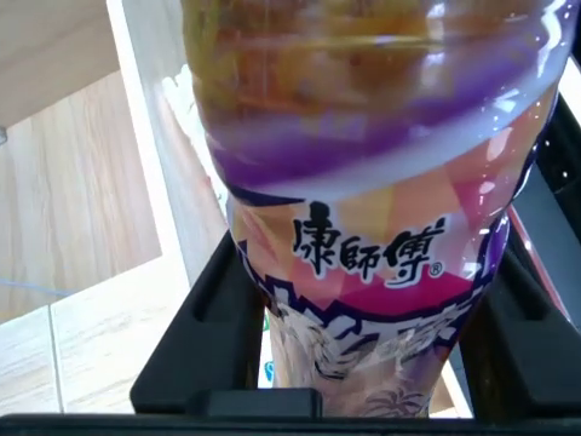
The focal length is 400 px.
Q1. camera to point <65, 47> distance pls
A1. The scene depth at point <65, 47> is 1.06 meters.

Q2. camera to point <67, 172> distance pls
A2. The scene depth at point <67, 172> is 1.15 meters.

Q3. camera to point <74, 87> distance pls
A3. The scene depth at point <74, 87> is 1.18 meters.

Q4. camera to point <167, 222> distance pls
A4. The scene depth at point <167, 222> is 0.37 meters.

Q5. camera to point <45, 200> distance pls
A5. The scene depth at point <45, 200> is 1.15 meters.

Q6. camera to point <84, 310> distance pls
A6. The scene depth at point <84, 310> is 0.37 meters.

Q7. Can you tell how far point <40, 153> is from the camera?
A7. The estimated depth of point <40, 153> from the camera is 1.20 meters.

